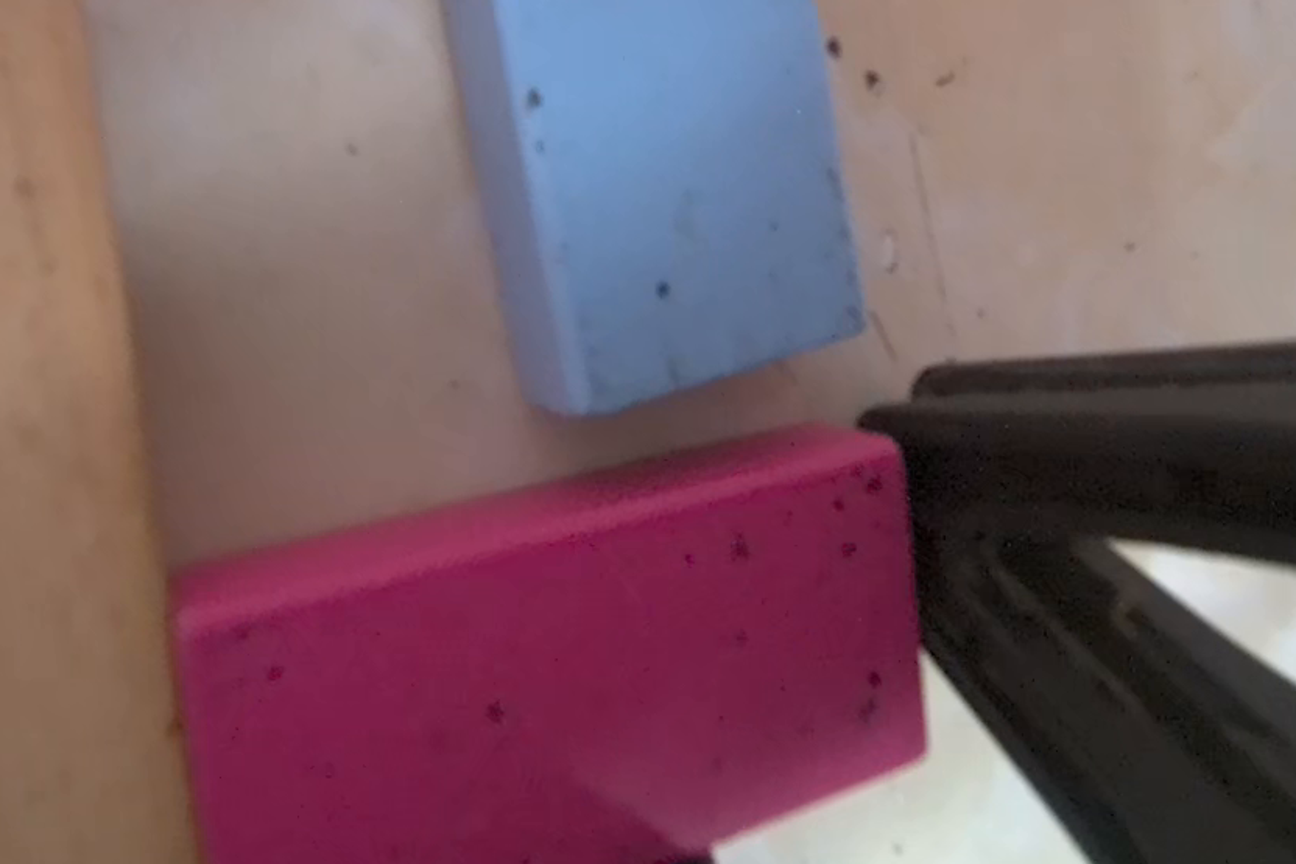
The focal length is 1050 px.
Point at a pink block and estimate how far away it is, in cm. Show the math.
Position in the image: (510, 696)
Opposite edges: (196, 802), (918, 634)
Span in pixels = sqrt((918 - 196)**2 + (802 - 634)**2) = 741 px
Real span ~ 5.9 cm
Depth = focal length * real span / span in pixels = 1050 * 5.9 / 741 = 8.4 cm
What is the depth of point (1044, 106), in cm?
11.9
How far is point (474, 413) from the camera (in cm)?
9.2
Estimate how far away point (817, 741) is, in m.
0.089
